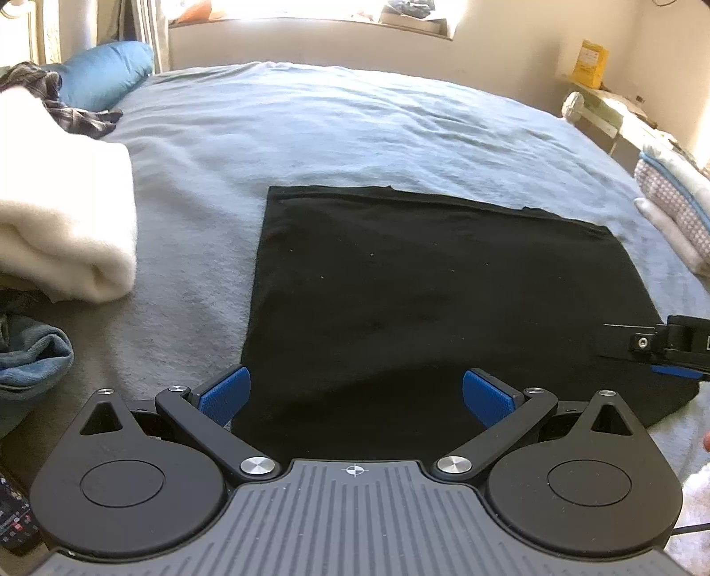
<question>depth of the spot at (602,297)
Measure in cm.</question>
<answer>roughly 28.4 cm</answer>
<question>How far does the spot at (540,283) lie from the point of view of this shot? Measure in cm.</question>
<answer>roughly 28.1 cm</answer>
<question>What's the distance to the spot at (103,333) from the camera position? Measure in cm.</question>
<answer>roughly 19.5 cm</answer>
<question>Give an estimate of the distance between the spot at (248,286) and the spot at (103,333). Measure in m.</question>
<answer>roughly 0.123 m</answer>
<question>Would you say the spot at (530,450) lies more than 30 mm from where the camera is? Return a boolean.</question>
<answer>true</answer>
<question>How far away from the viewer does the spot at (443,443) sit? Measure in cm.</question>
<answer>roughly 18.1 cm</answer>
